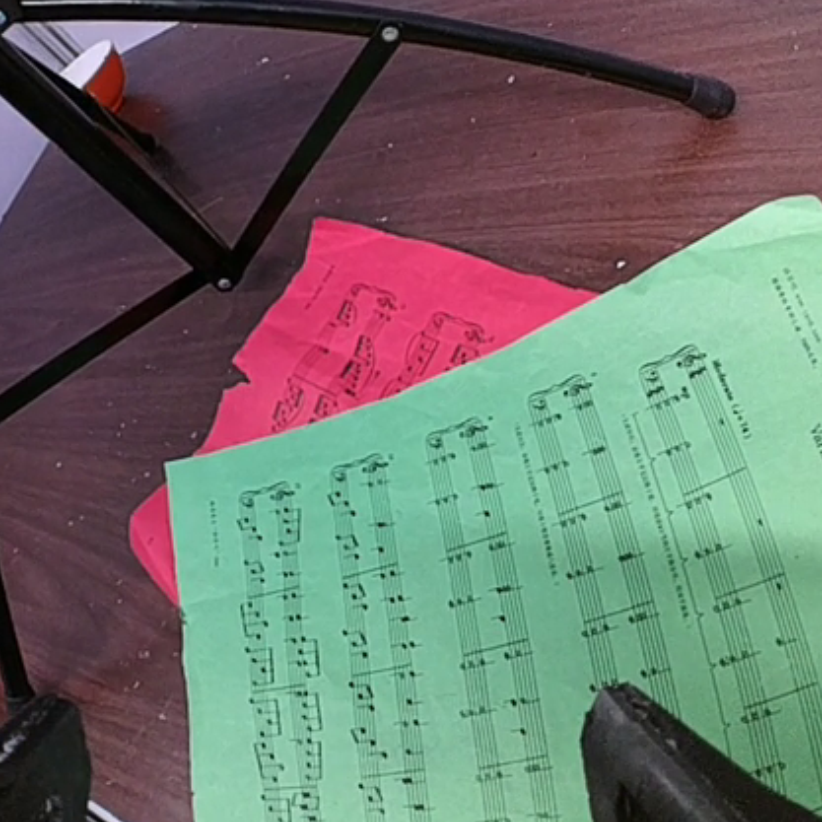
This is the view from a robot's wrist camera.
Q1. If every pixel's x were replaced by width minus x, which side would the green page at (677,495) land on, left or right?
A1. Left.

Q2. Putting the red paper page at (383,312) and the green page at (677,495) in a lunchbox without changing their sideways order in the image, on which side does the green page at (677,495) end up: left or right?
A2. Right.

